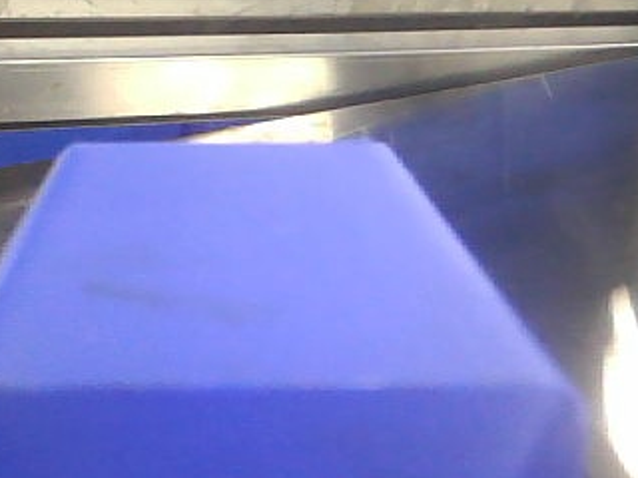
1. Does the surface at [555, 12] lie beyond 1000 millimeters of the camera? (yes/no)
no
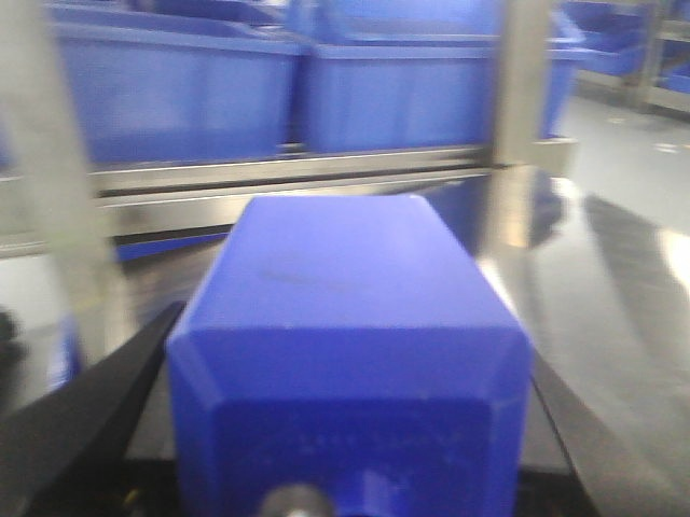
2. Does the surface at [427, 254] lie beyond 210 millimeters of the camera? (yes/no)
no
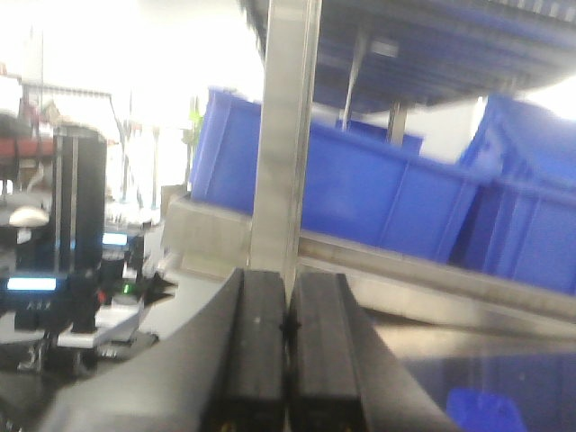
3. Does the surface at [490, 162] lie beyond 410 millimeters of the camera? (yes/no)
yes
